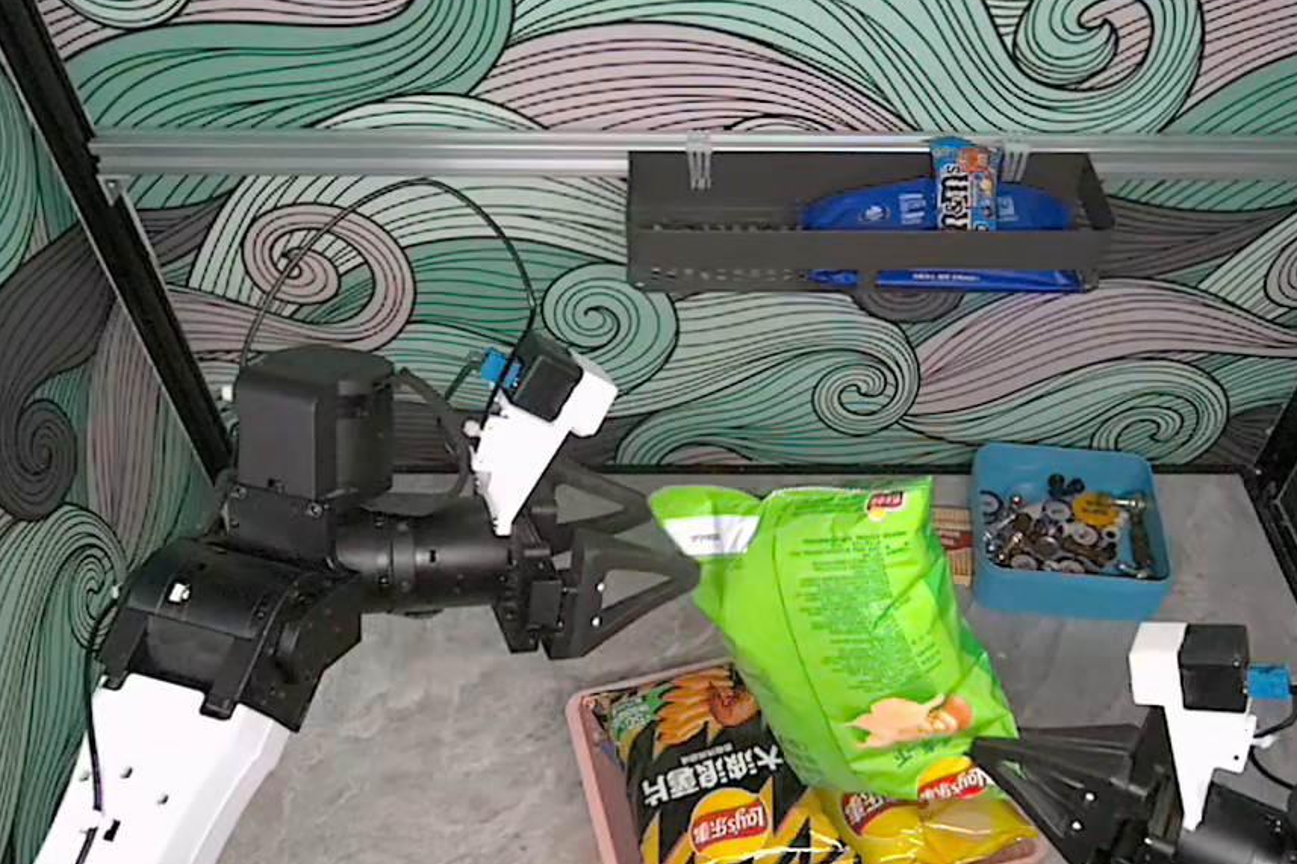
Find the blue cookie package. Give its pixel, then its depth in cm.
(887, 206), 94.7 cm
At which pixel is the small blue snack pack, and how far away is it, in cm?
(964, 174), 92.5 cm
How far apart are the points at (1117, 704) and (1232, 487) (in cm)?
35.0
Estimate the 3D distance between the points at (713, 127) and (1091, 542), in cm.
57.6
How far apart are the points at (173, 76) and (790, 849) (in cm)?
81.9
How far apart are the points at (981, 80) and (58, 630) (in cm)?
93.1
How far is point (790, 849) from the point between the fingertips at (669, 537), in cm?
31.3
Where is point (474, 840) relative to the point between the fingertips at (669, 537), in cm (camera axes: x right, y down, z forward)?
-17.8, 25.4, 34.2
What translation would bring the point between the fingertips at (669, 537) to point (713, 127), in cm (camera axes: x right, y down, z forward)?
2.9, -37.0, 36.5
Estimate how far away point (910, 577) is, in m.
0.509
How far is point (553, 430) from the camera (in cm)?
52.7
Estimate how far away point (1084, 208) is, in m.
0.962
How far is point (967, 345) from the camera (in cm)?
116.4
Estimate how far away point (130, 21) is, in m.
0.896
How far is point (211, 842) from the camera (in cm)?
44.1
